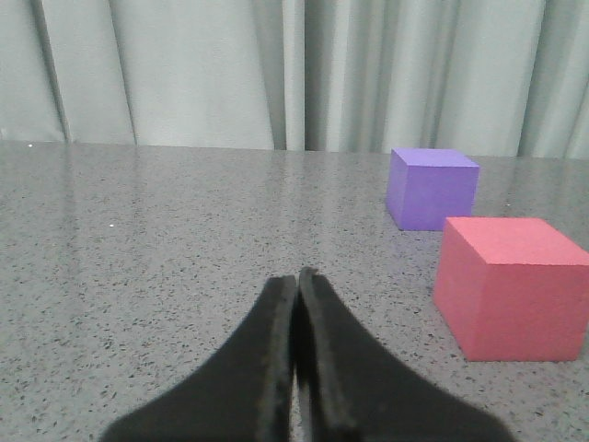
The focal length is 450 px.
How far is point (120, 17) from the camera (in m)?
0.596
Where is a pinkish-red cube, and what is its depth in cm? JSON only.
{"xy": [512, 287], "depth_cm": 22.8}
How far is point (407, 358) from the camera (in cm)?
24.4
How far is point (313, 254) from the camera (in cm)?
35.3
